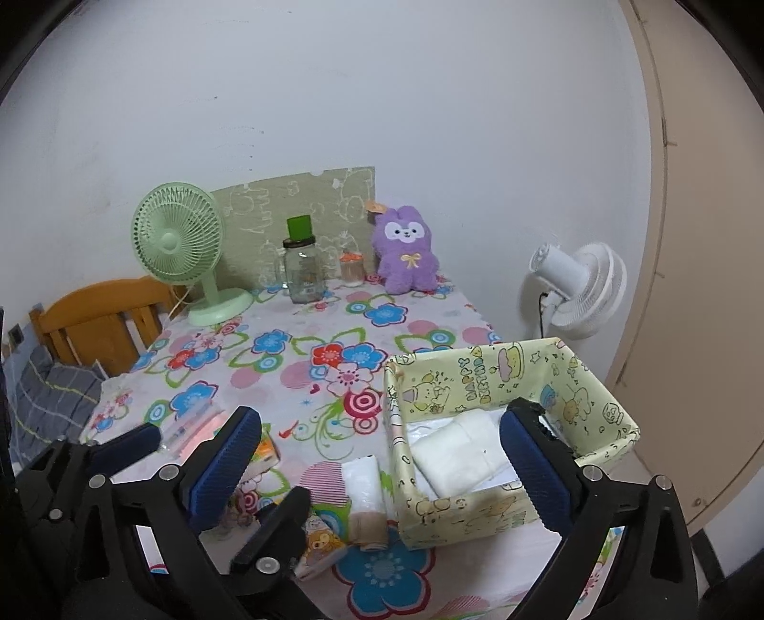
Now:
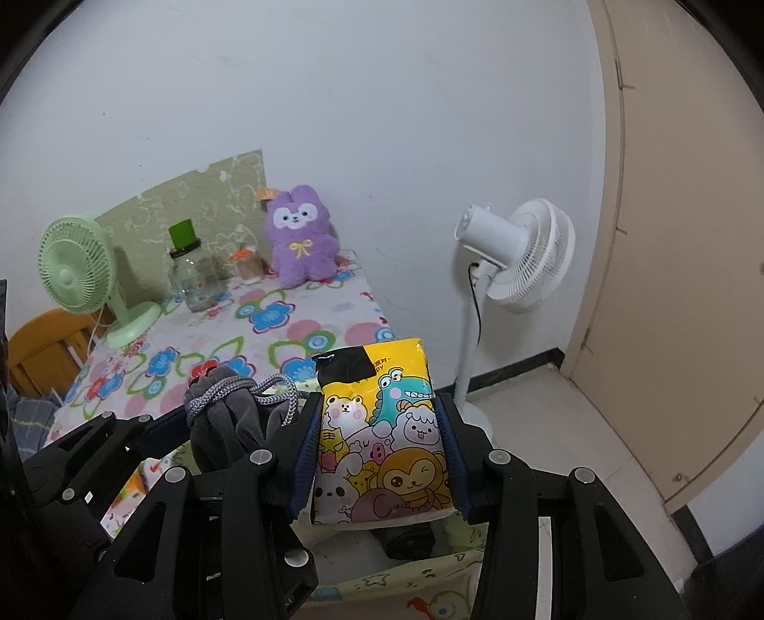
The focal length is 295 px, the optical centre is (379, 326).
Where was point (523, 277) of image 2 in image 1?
[583, 308]
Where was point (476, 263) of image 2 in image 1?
[546, 294]
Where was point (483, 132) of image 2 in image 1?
[555, 180]
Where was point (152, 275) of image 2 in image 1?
[244, 264]
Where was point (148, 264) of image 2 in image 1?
[241, 252]
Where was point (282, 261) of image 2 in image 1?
[393, 268]
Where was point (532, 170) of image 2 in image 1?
[590, 217]
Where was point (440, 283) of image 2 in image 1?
[507, 309]
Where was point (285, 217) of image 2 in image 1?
[397, 231]
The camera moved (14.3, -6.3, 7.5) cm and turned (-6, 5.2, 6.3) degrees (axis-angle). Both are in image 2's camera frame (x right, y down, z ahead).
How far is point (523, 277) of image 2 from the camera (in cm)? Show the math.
Match in image 1: (583, 308)
Lens distortion: too large to triangulate
Depth by eye ≈ 57.4 cm
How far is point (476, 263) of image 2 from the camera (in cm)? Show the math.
Match in image 1: (546, 294)
Lens distortion: too large to triangulate
Depth by eye ≈ 66.0 cm
